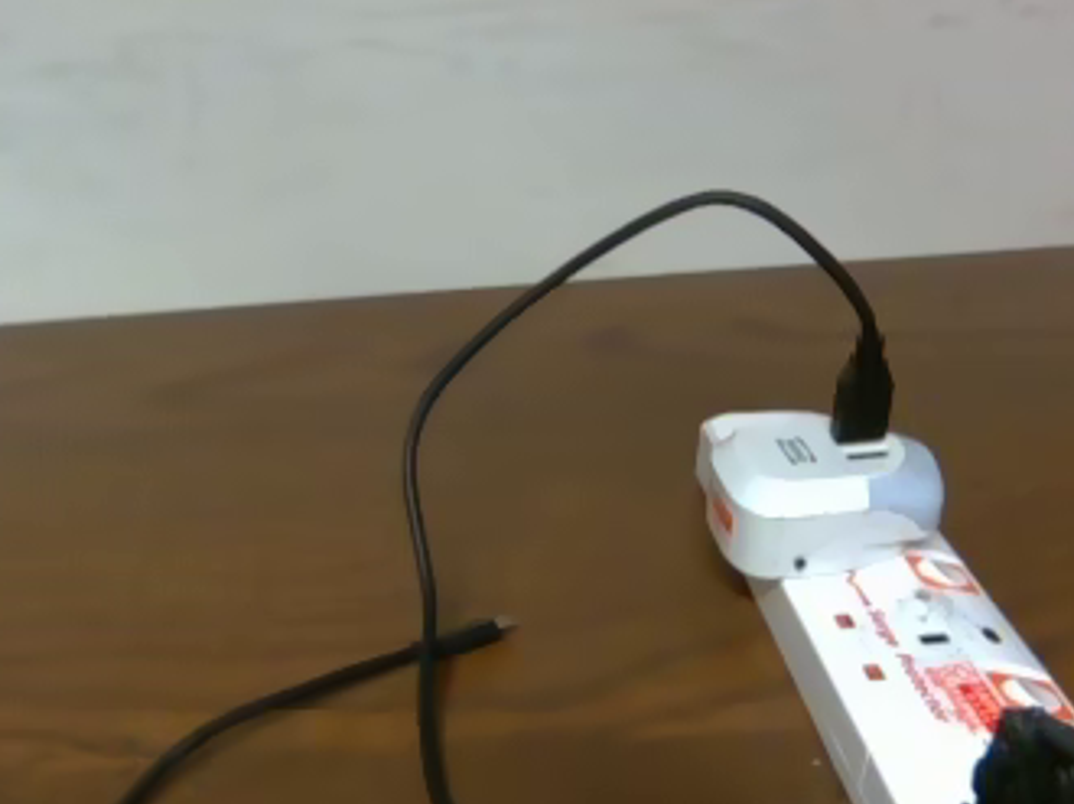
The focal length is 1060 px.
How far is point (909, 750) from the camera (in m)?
0.269
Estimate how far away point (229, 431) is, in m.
0.493
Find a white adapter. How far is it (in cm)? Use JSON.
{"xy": [808, 486], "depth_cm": 32.6}
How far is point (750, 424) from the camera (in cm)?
35.7
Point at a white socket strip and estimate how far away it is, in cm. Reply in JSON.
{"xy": [893, 639], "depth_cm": 30.3}
